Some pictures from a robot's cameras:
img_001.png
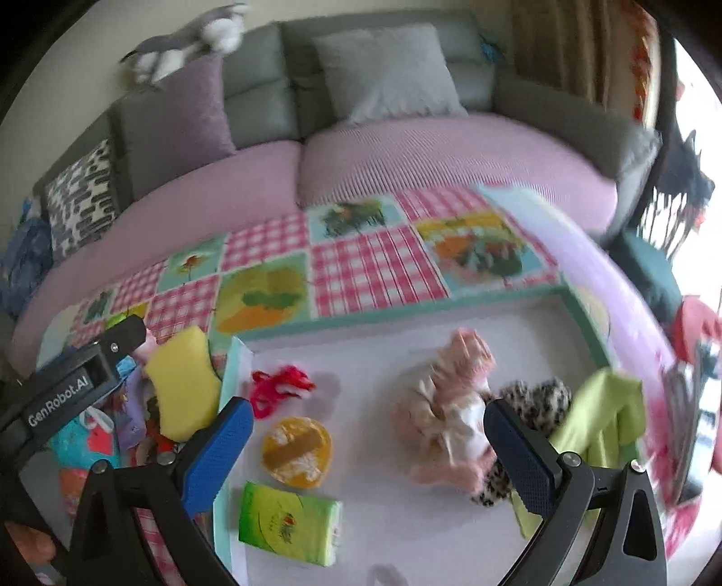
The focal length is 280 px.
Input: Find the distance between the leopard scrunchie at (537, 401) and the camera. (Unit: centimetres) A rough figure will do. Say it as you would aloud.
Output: fourteen centimetres
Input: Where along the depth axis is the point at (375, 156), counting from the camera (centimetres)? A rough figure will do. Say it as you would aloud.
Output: forty-eight centimetres
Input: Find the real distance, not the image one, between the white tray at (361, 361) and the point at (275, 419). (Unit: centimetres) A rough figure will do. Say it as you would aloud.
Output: eight centimetres
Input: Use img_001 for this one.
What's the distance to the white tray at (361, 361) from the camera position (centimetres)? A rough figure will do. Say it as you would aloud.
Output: twenty-two centimetres
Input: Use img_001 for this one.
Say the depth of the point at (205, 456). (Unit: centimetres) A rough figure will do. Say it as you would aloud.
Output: seven centimetres
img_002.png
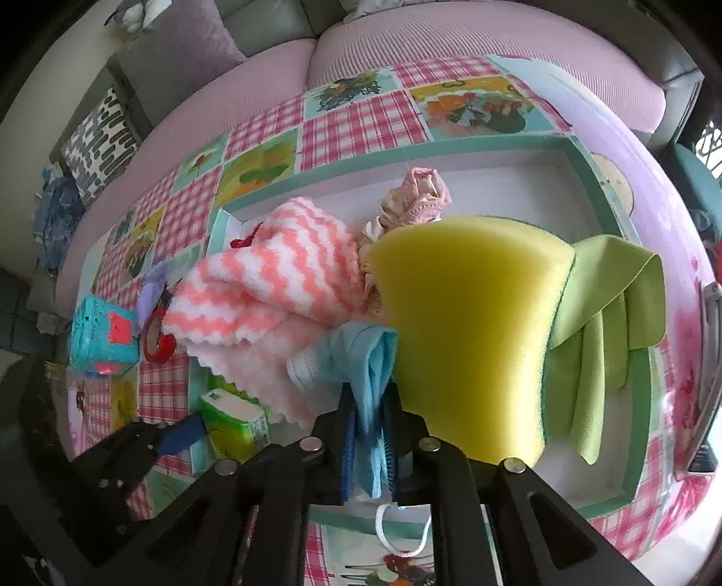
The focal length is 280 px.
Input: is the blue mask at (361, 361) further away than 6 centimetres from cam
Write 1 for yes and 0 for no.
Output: 1
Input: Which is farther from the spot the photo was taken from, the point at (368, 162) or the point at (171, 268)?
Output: the point at (171, 268)
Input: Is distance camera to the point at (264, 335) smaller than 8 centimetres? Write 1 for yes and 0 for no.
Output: 0
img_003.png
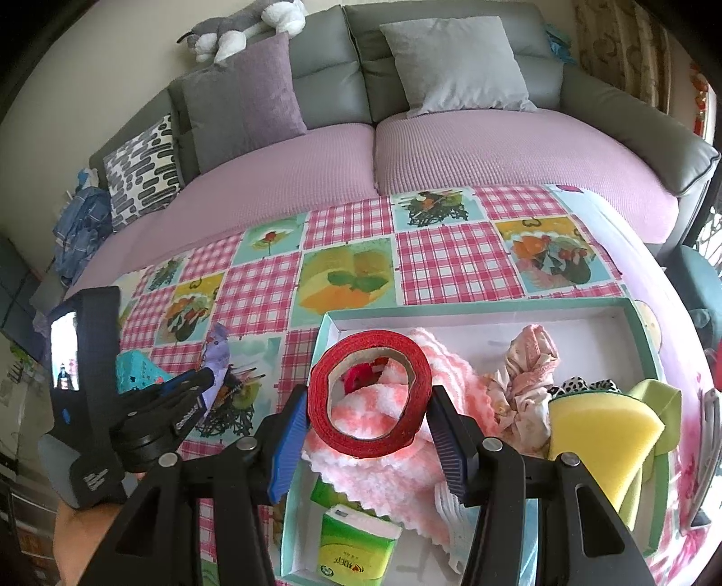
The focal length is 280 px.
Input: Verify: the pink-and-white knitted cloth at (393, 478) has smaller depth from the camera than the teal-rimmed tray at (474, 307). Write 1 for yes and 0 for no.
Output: 1
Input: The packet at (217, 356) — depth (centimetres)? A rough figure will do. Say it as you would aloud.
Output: twenty-four centimetres
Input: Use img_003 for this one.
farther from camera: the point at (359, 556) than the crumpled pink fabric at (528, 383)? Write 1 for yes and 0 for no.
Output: 0
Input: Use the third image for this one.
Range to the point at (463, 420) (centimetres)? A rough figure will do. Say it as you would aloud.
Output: nine centimetres
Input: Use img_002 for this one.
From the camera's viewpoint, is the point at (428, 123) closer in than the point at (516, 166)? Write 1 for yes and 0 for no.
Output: 0
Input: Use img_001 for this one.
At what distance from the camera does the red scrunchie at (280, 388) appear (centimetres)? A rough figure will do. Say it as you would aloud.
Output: nineteen centimetres
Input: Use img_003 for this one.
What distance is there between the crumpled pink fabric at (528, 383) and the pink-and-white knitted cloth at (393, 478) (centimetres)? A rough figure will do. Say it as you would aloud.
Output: eleven centimetres
